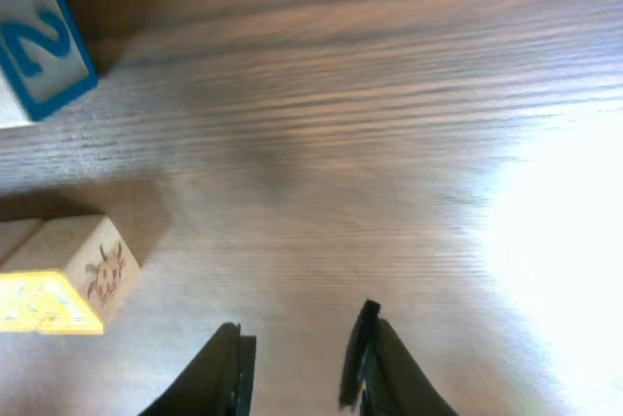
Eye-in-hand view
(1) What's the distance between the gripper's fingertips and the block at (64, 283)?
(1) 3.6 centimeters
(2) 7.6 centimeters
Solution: (2)
